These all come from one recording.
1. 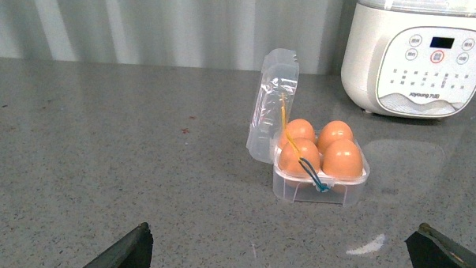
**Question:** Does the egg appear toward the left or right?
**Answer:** right

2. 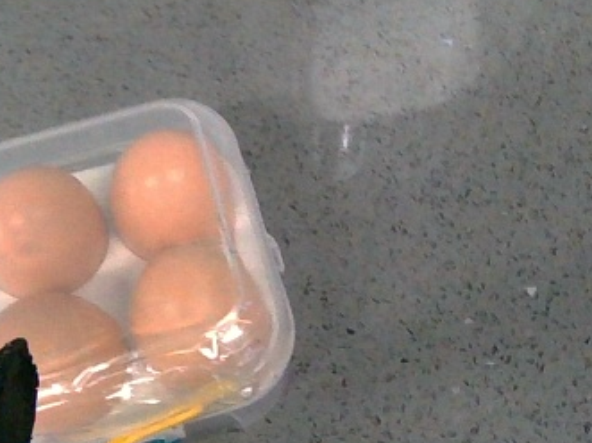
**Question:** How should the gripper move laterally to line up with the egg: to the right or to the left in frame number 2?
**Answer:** left

